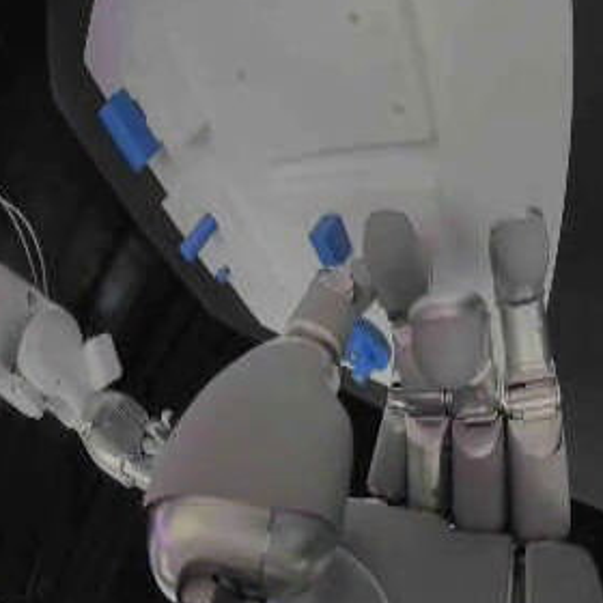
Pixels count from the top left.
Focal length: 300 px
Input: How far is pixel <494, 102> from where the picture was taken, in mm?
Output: 75 mm
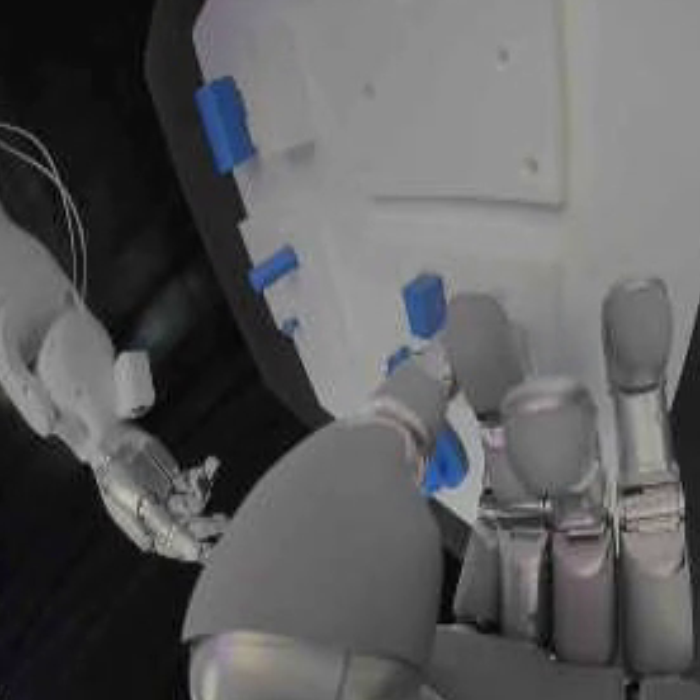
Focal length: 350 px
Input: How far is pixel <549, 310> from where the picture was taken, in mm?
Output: 119 mm
